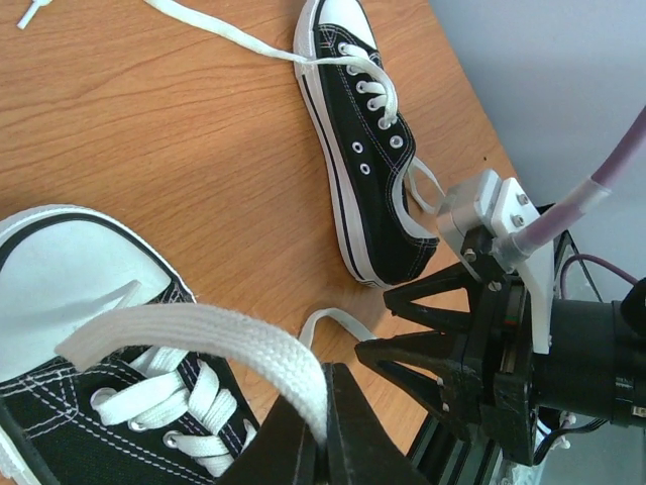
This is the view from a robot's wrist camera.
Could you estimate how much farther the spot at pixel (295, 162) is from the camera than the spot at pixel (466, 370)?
4.6 inches

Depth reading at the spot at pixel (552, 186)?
24.6 inches

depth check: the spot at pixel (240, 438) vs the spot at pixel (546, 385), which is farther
The spot at pixel (546, 385)

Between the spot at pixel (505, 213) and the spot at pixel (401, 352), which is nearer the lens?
The spot at pixel (505, 213)

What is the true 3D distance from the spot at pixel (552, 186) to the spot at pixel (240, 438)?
25.2 inches

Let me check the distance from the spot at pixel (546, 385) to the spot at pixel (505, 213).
3.5 inches

